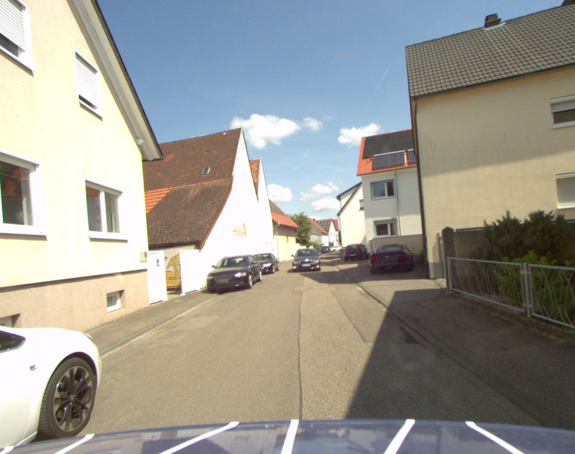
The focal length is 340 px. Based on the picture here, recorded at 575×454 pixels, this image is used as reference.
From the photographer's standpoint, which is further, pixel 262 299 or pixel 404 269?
pixel 404 269

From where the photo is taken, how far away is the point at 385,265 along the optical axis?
586 inches

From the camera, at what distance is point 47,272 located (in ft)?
22.0

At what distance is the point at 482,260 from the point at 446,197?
479 centimetres

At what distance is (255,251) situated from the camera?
26943mm

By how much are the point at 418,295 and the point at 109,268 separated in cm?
840

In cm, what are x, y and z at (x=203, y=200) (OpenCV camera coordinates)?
(-484, -145, 2004)

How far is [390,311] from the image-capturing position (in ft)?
26.7

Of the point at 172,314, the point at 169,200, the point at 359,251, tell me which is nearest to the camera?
the point at 172,314

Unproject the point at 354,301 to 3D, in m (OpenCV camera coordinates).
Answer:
(2.05, 2.26, 10.13)

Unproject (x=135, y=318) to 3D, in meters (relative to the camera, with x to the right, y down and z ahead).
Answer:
(-4.27, 2.60, 9.58)

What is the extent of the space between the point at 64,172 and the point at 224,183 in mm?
14337

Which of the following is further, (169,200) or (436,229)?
(169,200)

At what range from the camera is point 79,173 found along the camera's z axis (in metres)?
8.03

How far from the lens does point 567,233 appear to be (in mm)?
7247

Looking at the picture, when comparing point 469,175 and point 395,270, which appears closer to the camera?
point 469,175

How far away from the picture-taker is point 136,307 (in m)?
10.1

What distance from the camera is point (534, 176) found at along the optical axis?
433 inches

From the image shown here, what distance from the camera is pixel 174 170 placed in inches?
979

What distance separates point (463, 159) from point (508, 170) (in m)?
1.43

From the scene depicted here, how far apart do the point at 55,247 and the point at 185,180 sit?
17.0 meters

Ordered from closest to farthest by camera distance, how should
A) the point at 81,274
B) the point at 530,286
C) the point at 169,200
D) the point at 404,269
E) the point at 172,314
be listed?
the point at 530,286, the point at 81,274, the point at 172,314, the point at 404,269, the point at 169,200

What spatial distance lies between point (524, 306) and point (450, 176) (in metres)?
7.68
